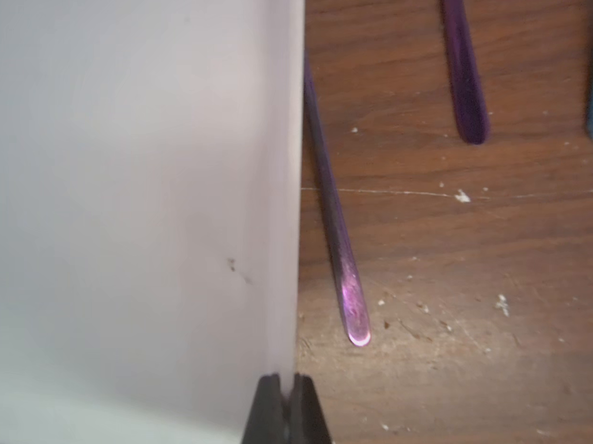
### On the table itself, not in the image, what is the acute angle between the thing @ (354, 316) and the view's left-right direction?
76°

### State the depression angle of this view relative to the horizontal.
82°

